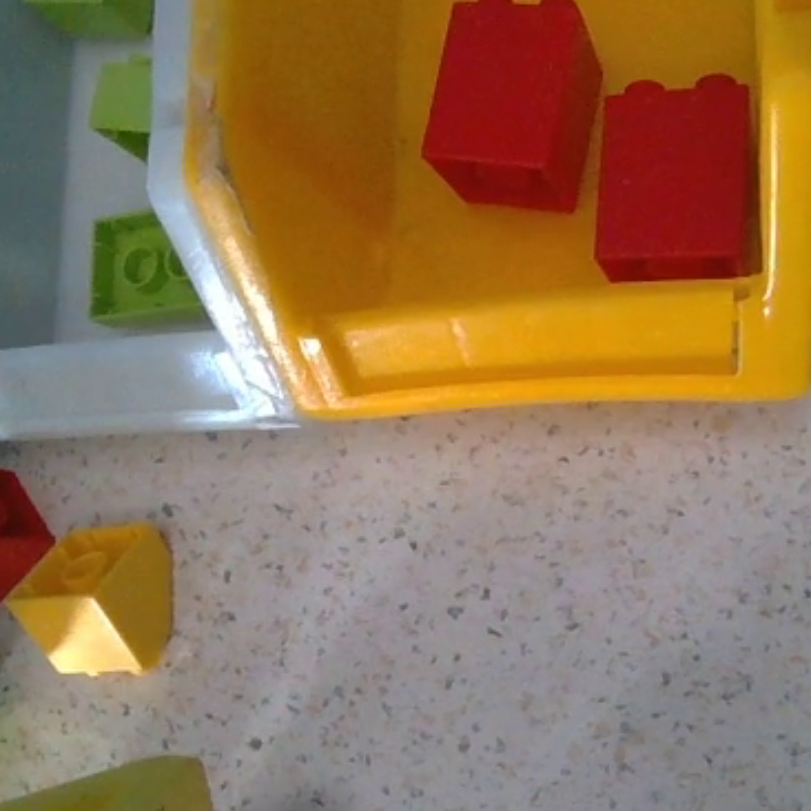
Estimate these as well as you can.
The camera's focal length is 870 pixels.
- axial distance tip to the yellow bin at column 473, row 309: 11.6 cm
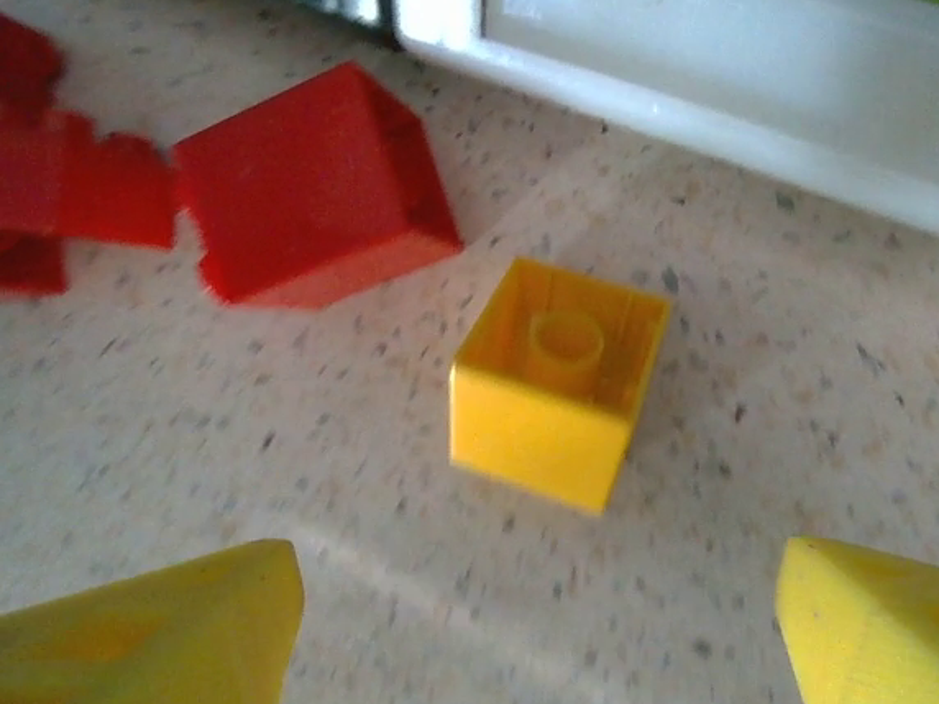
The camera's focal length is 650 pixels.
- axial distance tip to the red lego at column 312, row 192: 4.0 cm
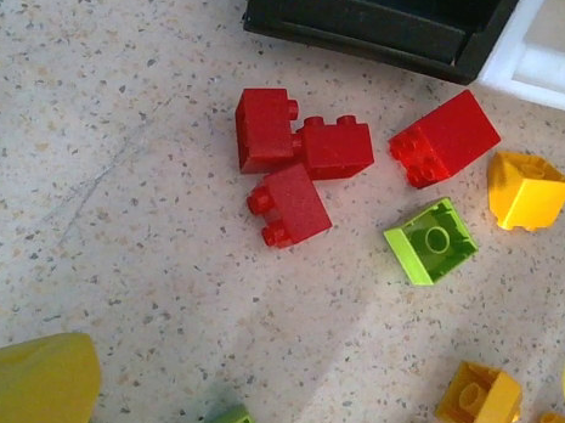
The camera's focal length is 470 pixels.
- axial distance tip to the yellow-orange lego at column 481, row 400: 8.2 cm
